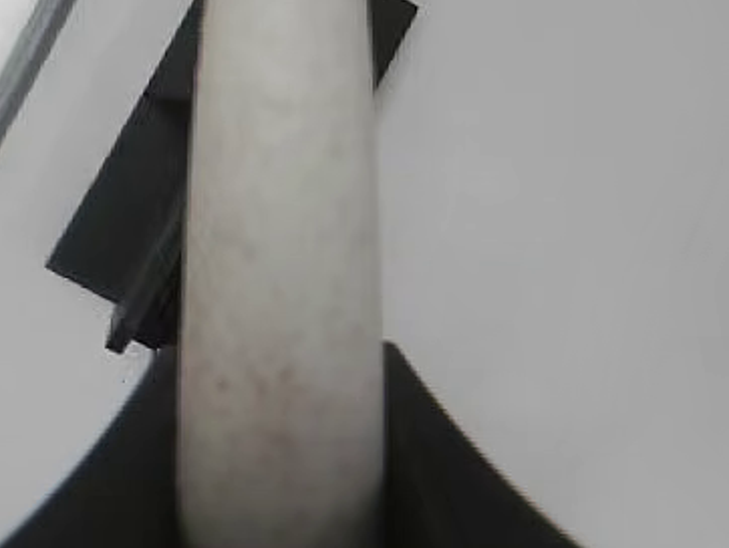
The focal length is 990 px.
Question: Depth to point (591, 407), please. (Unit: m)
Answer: 0.418 metres

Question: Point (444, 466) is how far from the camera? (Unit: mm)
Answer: 91 millimetres

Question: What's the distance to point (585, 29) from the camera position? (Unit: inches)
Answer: 15.8 inches

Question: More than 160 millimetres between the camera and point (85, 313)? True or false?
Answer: true

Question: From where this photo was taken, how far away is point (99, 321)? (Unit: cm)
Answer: 37.1 centimetres

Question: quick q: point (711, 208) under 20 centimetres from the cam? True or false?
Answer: false

